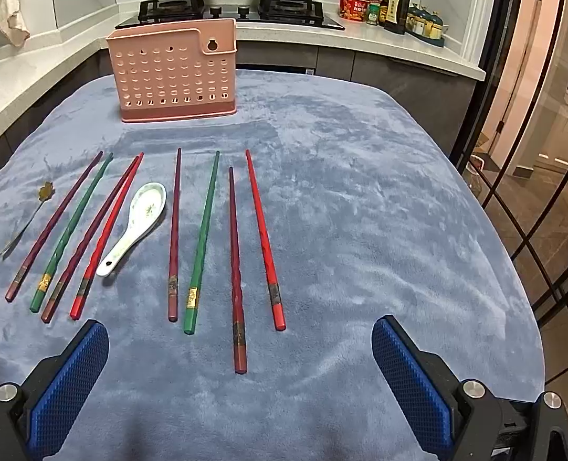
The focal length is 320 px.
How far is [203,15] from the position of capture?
93.3cm

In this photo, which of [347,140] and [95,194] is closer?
[95,194]

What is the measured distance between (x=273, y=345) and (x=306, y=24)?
3.349 feet

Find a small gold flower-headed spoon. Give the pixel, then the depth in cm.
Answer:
(33, 215), 28.7 cm

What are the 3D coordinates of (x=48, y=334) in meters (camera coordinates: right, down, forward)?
(-0.188, 0.086, 0.203)

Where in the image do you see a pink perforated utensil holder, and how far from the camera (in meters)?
(173, 71), 0.408 meters

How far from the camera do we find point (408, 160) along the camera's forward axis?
0.422 meters

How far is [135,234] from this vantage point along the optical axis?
0.918 ft

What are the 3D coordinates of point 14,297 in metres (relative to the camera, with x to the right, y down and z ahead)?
(-0.244, 0.063, 0.218)

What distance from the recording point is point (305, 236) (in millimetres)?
309

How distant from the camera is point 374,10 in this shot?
112.4 cm

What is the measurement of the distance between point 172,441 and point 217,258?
161 mm

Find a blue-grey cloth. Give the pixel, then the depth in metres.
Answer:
(345, 247), 0.304 metres

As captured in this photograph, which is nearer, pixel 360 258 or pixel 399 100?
pixel 360 258

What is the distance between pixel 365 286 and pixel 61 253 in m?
0.285

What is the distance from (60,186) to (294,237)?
11.42 inches

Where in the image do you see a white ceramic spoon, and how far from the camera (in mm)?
(138, 226), 292 mm

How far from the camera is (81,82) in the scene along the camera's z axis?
0.701 m

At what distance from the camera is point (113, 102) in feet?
1.658

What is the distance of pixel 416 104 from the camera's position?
1050mm

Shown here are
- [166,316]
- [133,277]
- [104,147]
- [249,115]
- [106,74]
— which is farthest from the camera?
[106,74]
